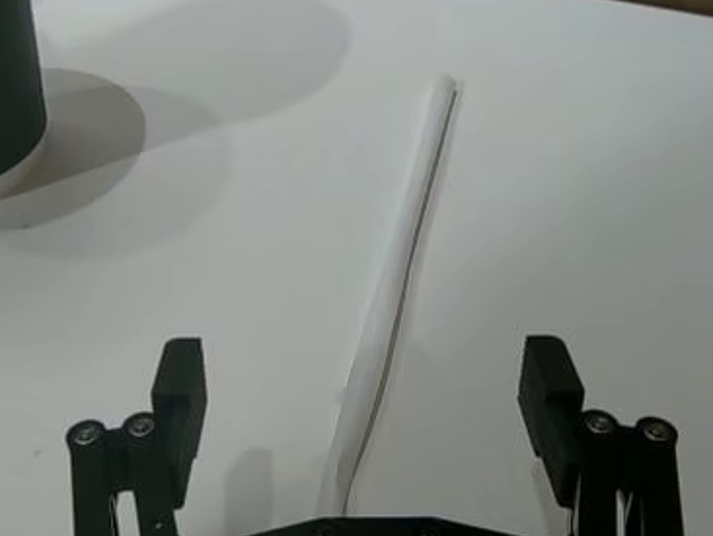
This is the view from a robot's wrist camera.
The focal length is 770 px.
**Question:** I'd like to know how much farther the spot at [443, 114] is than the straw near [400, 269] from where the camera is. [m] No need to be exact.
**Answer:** 0.06 m.

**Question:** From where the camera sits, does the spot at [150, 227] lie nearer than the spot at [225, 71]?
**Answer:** yep

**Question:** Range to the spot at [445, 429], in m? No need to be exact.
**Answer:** It's 0.22 m away.

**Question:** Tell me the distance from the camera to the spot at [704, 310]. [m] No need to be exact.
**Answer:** Around 0.26 m.

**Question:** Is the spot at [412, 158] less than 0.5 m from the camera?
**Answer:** yep

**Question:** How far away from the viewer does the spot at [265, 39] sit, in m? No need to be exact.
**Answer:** It's 0.35 m away.

